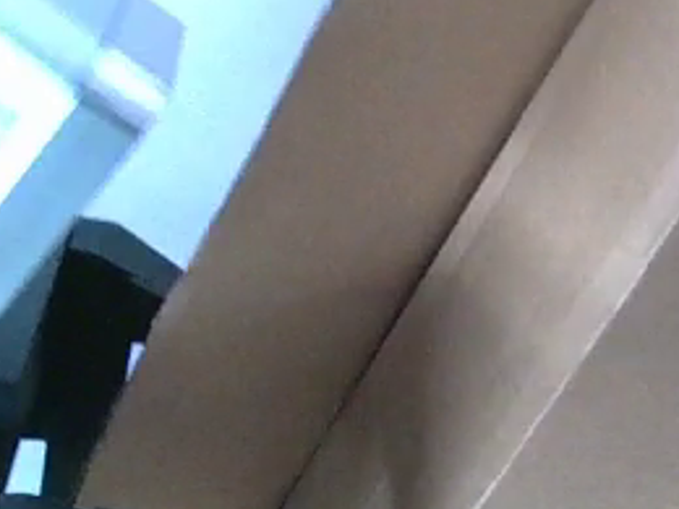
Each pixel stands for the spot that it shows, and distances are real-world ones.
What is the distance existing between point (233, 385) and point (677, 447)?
0.286 ft

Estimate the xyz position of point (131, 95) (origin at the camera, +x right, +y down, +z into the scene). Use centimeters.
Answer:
(-2.4, -1.9, 12.9)

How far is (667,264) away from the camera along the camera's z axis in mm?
143

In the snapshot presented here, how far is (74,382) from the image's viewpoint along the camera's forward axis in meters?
0.206

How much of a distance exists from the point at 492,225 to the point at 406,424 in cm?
4.0

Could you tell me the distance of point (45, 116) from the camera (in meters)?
0.128

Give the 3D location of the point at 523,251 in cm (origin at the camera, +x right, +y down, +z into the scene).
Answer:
(3.2, 0.0, 17.1)

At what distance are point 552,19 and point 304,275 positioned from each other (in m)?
0.065

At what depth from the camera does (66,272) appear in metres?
0.199

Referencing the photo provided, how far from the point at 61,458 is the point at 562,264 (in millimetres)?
110

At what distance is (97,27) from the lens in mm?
131

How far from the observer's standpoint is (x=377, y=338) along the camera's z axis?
8.10 inches

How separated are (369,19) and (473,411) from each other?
0.221 ft

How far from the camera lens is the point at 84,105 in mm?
128

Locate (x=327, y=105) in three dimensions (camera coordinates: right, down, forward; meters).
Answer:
(-0.001, -0.025, 0.177)

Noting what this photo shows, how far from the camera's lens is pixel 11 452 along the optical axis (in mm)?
161

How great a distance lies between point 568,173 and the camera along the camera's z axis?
0.550ft
